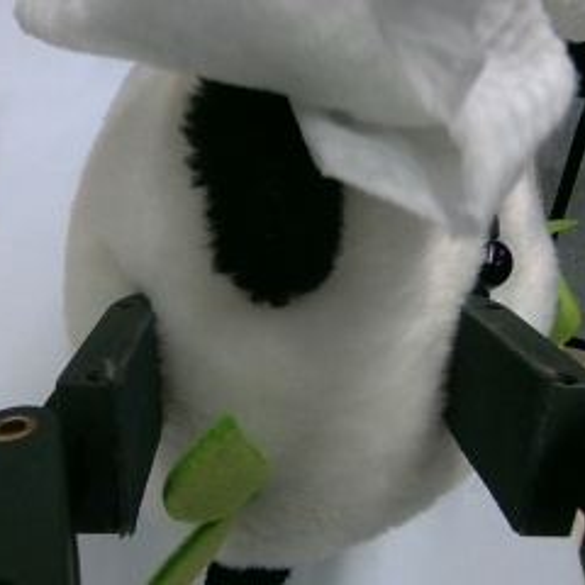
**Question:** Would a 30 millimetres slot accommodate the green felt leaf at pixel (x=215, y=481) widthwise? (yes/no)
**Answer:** Yes.

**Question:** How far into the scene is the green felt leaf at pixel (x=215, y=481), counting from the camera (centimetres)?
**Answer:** 9.2 centimetres.

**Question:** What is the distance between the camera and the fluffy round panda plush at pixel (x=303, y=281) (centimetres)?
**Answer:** 8.6 centimetres.

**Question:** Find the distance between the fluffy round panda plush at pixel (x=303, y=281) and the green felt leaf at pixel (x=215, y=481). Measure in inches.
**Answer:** 1.5 inches.

